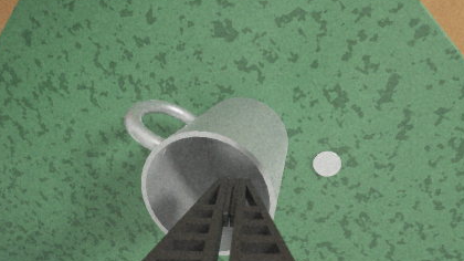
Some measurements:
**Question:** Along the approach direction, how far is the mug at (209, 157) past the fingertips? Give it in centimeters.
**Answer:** approximately 10.1 centimeters

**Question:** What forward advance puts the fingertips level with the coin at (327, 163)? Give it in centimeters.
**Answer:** approximately 8.6 centimeters

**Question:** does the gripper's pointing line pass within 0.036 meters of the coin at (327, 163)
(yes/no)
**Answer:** no

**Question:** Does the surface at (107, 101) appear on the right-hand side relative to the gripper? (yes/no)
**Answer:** no

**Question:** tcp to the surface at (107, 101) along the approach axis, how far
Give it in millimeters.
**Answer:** approximately 126 millimeters

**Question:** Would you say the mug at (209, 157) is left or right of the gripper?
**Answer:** left

